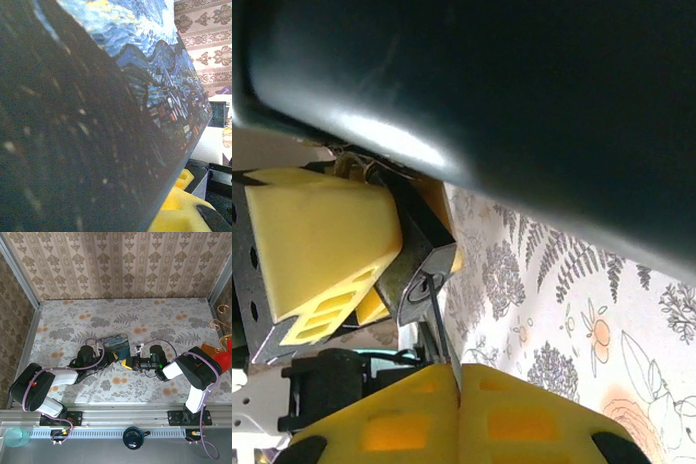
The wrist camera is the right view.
Prompt: Which of the two, the small dark padlock seen at (x=411, y=269) or pixel (x=233, y=412), is further from the camera?
Response: pixel (x=233, y=412)

Prompt: Which of the two, pixel (x=673, y=429) or pixel (x=436, y=356), is further from the camera?
Response: pixel (x=436, y=356)

Prompt: Which of the two, pixel (x=361, y=266) or pixel (x=556, y=303), is further from the camera?
Response: pixel (x=556, y=303)

Prompt: Which of the two, pixel (x=369, y=388) or pixel (x=578, y=420), is further from the camera?
Response: pixel (x=369, y=388)

Prompt: how far is it the small dark padlock seen at (x=411, y=269) to pixel (x=436, y=356)
Report lengths in mm. Number only.
Response: 386

